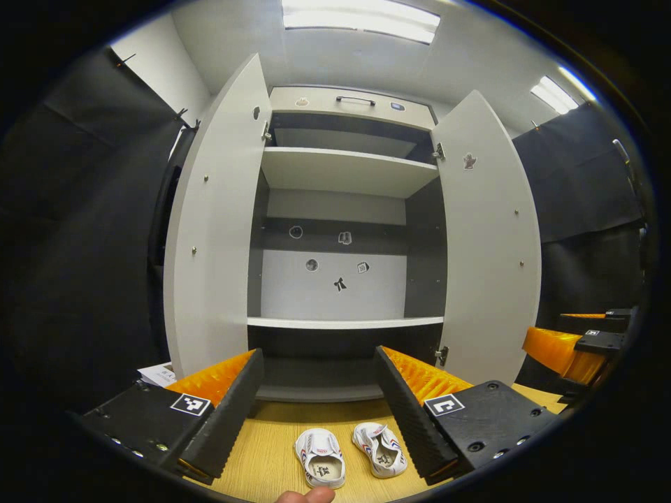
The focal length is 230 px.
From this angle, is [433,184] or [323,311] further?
[323,311]

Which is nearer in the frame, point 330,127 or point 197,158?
point 197,158

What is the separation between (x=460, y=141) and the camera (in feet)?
1.284

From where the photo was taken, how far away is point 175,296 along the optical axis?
16.8 centimetres

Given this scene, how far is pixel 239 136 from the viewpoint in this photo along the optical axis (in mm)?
295

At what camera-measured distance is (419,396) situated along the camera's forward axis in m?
0.077

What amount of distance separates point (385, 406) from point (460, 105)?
88.4 cm

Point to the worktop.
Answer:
(261, 454)

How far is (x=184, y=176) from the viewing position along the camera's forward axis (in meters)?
0.178

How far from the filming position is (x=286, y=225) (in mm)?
704

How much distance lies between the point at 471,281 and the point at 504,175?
0.235 meters

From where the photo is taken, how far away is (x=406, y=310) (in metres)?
0.682

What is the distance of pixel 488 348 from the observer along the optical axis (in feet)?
0.936

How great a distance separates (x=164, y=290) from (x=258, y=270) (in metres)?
0.445

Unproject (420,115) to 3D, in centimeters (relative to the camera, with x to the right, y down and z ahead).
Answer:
(26.2, -46.9, 52.5)

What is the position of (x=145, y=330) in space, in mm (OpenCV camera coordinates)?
(-754, 358, 595)

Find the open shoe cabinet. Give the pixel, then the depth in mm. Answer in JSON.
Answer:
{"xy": [344, 172], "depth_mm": 578}

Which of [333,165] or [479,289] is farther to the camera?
[333,165]

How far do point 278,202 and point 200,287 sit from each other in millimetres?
538
